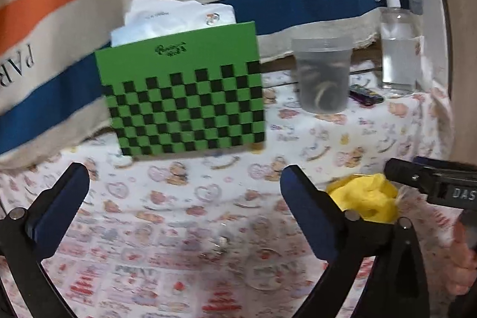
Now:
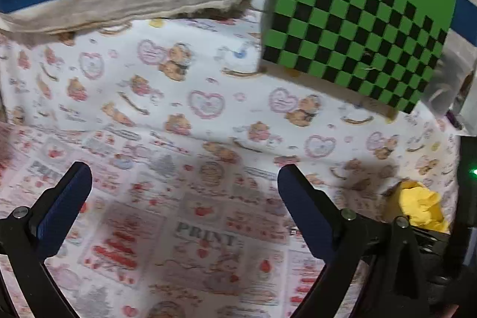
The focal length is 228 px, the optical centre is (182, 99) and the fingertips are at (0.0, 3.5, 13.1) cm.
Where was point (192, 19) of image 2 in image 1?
[94, 139]
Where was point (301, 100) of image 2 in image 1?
[169, 168]
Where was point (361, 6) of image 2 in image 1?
[160, 98]
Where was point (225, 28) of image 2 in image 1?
[112, 138]
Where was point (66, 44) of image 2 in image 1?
[33, 171]
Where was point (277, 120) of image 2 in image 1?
[163, 186]
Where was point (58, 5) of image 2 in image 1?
[19, 151]
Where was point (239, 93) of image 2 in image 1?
[130, 177]
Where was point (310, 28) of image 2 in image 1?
[136, 128]
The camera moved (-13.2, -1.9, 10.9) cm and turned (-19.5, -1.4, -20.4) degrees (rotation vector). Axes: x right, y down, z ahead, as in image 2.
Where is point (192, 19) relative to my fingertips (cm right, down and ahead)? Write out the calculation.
Same point in image 1: (94, 139)
Lens distortion: too large to triangulate
Depth ≈ 21.7 cm
Right of the camera ≈ 1.0 cm
Down from the camera ≈ -7.9 cm
Offset = (right, down, depth) - fingertips = (1.0, -7.9, 21.7) - (0.0, 3.5, 13.1) = (1.0, -11.4, 8.6) cm
Between the fingers? no
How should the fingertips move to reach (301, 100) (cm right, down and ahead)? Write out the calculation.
Same point in image 1: (169, 168)
Lens distortion: too large to triangulate
Depth ≈ 19.0 cm
Right of the camera ≈ 11.0 cm
Down from the camera ≈ 0.1 cm
Offset = (right, down, depth) - fingertips = (11.0, 0.1, 19.0) - (0.0, 3.5, 13.1) = (11.0, -3.4, 5.9) cm
Between the fingers? no
